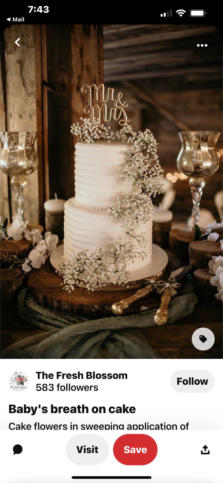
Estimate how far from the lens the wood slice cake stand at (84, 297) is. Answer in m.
Roughly 1.215 m.
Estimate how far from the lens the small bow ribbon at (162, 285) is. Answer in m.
Roughly 1.271 m.
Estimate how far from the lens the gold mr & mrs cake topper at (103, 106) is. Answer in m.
Roughly 1.281 m.
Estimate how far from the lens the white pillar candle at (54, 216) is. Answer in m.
Roughly 1.642 m.
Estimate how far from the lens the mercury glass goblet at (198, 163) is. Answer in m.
Roughly 1.509 m.
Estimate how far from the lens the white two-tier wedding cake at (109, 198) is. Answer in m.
Roughly 1.281 m.
